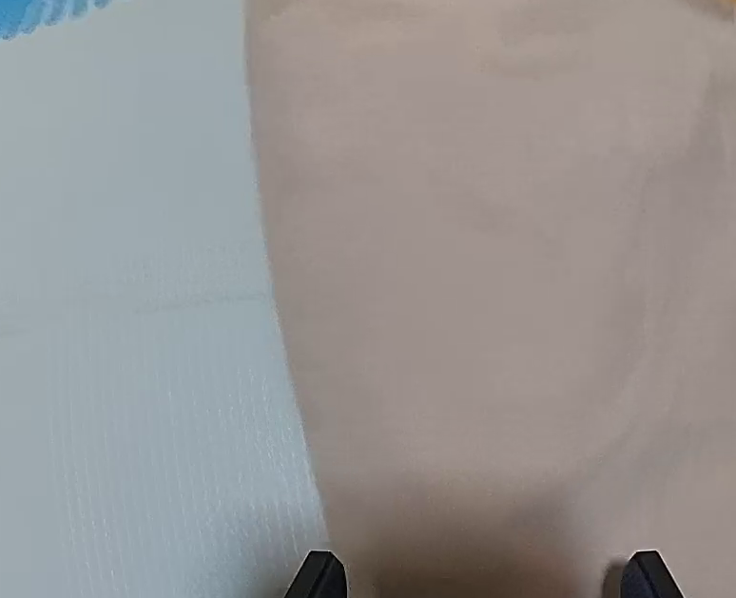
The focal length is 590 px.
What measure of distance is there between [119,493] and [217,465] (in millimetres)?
38

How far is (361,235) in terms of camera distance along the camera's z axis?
0.183 m

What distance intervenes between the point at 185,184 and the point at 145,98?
2.26 inches

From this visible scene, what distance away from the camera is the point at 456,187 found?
0.601 feet

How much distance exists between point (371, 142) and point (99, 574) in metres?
0.173

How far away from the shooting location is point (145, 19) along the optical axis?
271mm

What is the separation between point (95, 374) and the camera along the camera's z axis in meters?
0.204

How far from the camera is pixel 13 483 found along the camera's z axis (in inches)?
7.28

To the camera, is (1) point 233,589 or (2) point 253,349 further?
(2) point 253,349

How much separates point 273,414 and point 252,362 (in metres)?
0.021

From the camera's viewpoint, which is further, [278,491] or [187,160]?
[187,160]

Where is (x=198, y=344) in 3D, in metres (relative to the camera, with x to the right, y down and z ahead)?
(-0.063, 0.015, 0.211)

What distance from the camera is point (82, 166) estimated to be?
0.234m

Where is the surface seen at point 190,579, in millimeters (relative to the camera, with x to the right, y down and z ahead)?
(-64, 91, 178)

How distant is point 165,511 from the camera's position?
0.187m

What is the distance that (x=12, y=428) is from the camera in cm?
19.3

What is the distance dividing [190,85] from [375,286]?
0.498 feet

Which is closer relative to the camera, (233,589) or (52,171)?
(233,589)

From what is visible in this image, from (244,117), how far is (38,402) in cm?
14.5

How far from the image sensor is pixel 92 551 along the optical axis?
0.178 m

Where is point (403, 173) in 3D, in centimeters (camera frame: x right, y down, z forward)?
(1.0, -4.0, 18.6)
